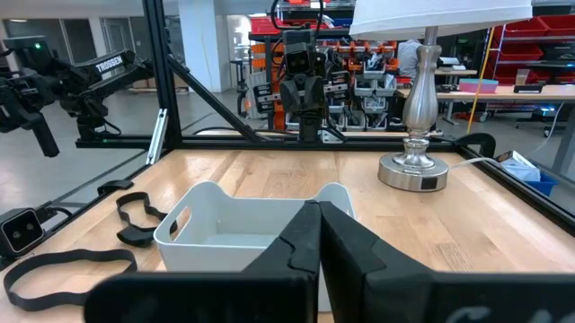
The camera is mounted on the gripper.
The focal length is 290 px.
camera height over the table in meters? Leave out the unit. 0.249
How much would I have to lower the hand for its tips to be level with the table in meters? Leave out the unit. 0.190
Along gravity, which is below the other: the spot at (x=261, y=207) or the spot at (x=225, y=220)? spot at (x=225, y=220)
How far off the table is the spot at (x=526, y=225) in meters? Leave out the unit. 0.000
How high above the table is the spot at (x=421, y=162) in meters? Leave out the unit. 0.040
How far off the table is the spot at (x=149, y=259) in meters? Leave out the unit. 0.000
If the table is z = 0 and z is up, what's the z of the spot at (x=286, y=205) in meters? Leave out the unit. 0.051
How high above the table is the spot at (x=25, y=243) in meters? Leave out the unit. 0.018
